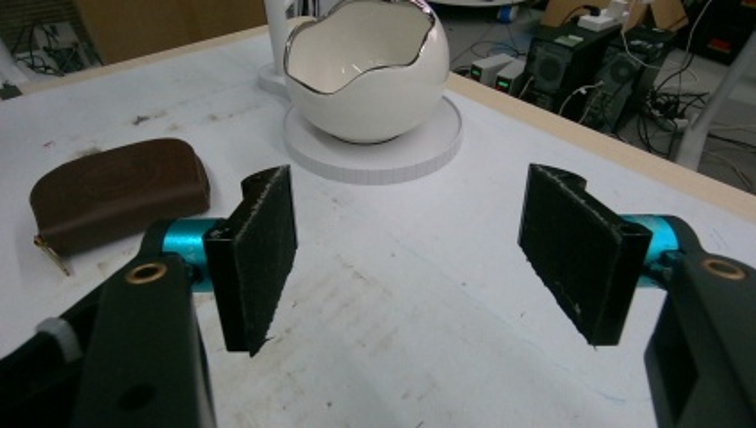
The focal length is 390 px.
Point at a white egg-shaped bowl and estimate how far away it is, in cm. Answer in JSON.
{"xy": [366, 57], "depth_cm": 35.7}
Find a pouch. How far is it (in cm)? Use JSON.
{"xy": [134, 184], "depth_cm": 27.1}
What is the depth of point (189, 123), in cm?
38.5
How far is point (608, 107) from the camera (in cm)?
148.3
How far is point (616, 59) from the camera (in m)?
1.388
